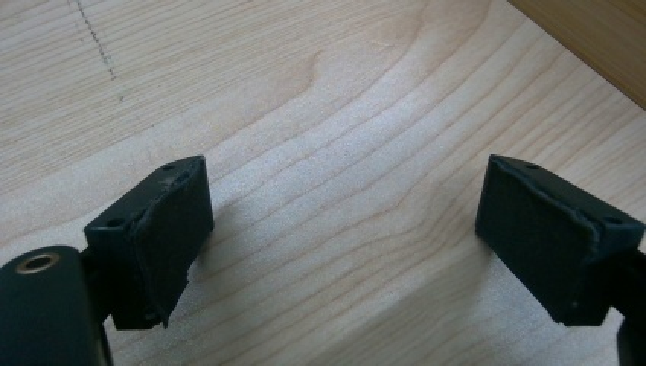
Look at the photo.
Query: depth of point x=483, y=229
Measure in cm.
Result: 9.6 cm
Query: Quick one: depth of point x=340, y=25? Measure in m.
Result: 0.134 m
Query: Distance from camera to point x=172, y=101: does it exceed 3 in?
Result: Yes
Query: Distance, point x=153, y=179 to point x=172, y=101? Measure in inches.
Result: 2.0 in
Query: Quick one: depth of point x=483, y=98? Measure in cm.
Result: 12.0 cm
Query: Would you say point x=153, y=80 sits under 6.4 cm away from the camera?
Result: No
